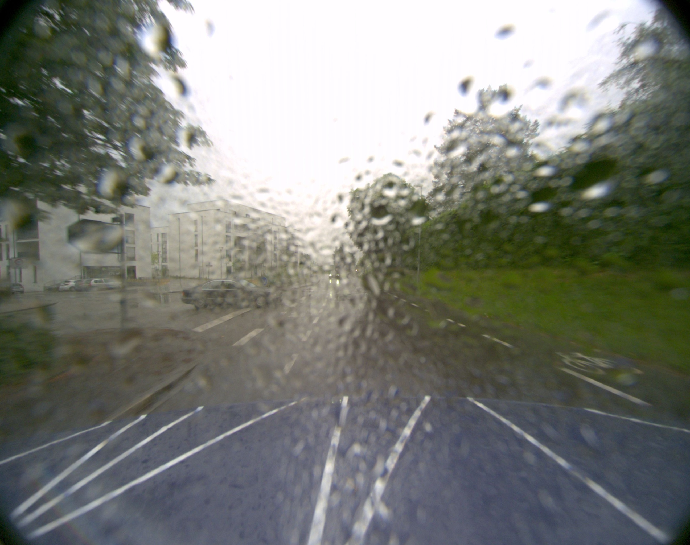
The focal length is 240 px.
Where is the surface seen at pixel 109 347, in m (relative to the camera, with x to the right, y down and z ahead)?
(-5.43, 1.66, 5.55)

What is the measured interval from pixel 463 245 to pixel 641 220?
29.2 ft

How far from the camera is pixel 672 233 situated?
20.0 ft

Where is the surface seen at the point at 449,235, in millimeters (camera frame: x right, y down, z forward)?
(7256, -2791, 17051)

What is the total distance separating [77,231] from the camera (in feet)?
20.3

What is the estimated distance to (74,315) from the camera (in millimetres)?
11546

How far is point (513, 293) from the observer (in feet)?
30.6

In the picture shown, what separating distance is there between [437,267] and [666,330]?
15058 mm

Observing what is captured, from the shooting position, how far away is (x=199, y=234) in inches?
1883

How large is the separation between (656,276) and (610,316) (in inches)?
94.9

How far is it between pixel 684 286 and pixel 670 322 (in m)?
1.80

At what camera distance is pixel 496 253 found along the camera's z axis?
12.2 metres

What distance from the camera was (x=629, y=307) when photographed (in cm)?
525

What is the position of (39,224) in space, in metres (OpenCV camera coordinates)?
(-4.38, -0.72, 3.46)

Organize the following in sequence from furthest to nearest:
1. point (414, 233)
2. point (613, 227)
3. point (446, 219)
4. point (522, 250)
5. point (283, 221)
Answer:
point (283, 221)
point (414, 233)
point (446, 219)
point (522, 250)
point (613, 227)

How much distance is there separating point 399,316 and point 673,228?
7216 millimetres

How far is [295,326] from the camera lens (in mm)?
7735

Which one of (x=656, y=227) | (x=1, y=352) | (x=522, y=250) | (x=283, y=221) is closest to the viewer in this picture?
(x=1, y=352)

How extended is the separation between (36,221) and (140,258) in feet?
170

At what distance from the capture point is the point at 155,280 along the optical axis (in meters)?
40.0

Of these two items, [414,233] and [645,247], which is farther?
[414,233]

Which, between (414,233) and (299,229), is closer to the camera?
(414,233)

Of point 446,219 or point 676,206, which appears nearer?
point 676,206
